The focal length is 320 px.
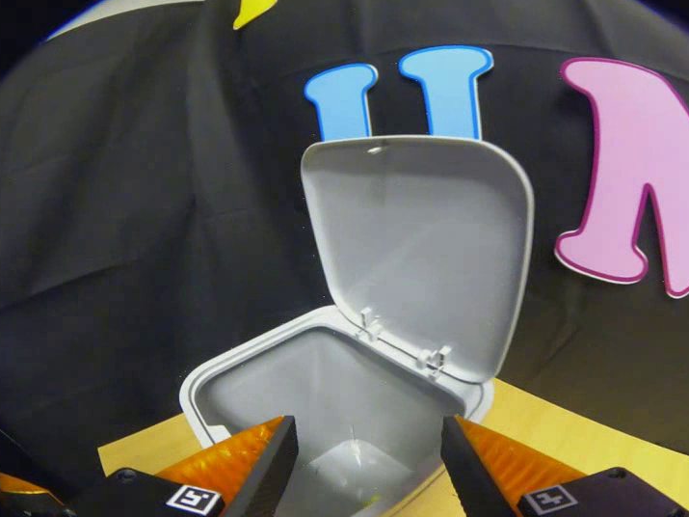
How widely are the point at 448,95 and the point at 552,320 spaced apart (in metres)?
0.36

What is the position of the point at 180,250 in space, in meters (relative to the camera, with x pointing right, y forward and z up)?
(-0.395, 0.671, 0.036)

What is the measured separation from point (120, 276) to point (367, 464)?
2.512 ft

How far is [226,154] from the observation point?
608mm

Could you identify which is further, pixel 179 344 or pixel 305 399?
pixel 179 344

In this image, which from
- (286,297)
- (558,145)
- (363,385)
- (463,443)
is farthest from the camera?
(286,297)

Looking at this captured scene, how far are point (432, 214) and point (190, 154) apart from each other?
2.092 feet

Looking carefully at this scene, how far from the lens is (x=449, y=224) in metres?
0.17

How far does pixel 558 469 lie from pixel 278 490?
0.11 m

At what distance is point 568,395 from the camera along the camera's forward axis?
1.237ft

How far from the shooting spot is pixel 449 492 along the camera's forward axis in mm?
329

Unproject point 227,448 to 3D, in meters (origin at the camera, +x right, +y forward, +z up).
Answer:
(-0.050, 0.096, -0.085)

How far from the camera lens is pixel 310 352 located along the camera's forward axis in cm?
32.4

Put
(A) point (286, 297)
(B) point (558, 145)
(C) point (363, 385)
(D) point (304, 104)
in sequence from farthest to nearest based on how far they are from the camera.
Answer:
(A) point (286, 297)
(D) point (304, 104)
(C) point (363, 385)
(B) point (558, 145)

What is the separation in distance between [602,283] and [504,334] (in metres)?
0.22

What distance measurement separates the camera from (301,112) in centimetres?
47.9

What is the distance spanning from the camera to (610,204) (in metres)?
0.22

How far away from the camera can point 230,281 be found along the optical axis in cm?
72.2

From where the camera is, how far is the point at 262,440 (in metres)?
0.11

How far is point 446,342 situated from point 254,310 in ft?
2.04

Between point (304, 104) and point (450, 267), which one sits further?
point (304, 104)

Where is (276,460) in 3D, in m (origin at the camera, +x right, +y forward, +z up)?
(-0.029, 0.094, -0.088)

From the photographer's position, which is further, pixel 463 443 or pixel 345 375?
pixel 345 375
